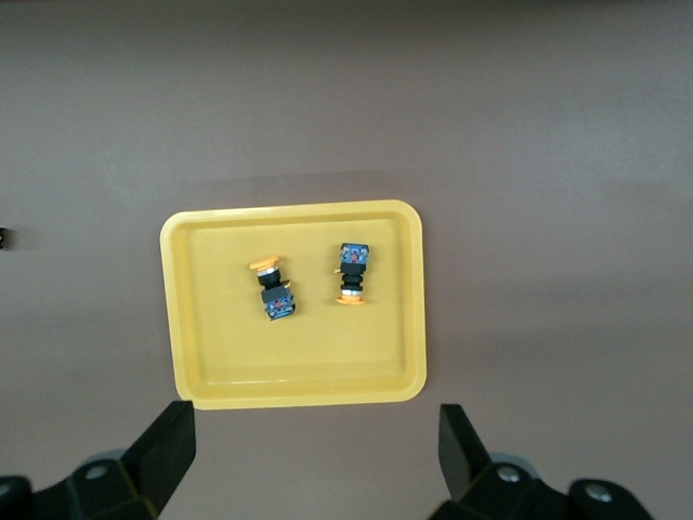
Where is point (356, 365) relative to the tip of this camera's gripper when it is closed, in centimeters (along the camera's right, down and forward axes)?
(2.1, 8.4, 41.6)

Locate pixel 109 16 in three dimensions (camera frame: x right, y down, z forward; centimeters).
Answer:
(-30.7, -31.4, 53.2)

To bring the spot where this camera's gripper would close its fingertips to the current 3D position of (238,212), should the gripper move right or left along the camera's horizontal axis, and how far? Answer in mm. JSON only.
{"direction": "left", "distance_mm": 130}

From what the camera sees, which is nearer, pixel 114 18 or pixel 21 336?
pixel 114 18

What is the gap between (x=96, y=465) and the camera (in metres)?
0.105

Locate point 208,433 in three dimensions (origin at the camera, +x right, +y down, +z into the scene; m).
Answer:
(-0.201, 0.245, 0.594)

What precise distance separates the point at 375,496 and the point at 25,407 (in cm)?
51.7

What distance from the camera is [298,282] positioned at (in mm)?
568

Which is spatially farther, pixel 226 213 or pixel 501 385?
pixel 501 385

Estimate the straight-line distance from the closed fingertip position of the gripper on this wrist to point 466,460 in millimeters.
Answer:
66

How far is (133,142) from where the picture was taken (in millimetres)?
549

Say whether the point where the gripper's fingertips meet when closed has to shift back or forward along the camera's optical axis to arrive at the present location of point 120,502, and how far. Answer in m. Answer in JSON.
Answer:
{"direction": "back", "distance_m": 0.075}

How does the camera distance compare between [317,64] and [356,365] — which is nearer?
[317,64]

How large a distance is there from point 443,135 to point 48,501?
53.0cm

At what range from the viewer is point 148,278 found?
570 mm

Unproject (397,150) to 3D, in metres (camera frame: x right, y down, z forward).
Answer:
(0.063, -0.145, 0.545)

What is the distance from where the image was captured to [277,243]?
1.845 ft

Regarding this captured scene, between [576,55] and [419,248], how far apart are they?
316 millimetres

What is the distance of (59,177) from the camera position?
21.88 inches

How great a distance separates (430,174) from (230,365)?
14.84 inches

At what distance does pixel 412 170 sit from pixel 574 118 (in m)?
0.219

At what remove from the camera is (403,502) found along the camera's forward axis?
23.62 inches

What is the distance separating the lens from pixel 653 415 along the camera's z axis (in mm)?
579

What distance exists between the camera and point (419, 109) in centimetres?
53.9

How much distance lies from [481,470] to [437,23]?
55.3 centimetres
